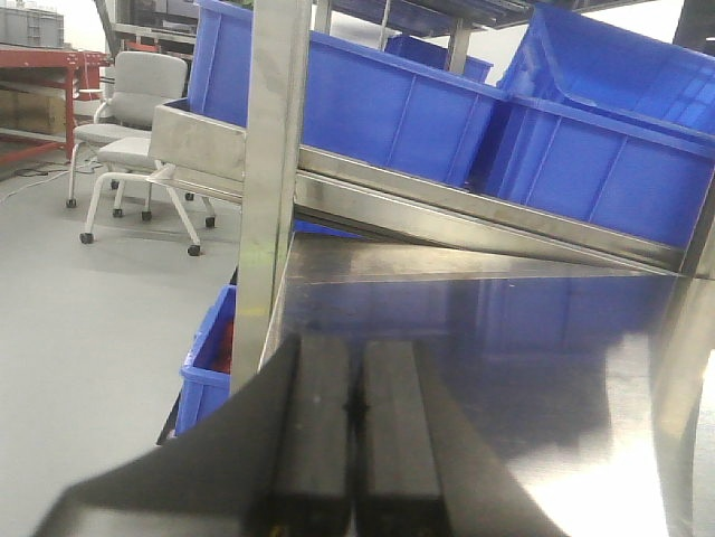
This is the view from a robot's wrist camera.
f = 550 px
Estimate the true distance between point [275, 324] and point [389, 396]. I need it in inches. 14.4 inches
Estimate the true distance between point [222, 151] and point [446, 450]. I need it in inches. 26.1 inches
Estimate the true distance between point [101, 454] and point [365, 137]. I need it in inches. 37.0 inches
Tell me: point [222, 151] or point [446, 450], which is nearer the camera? point [446, 450]
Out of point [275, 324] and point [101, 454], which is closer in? point [275, 324]
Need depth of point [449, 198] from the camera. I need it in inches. 29.1 inches
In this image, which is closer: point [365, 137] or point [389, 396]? point [389, 396]
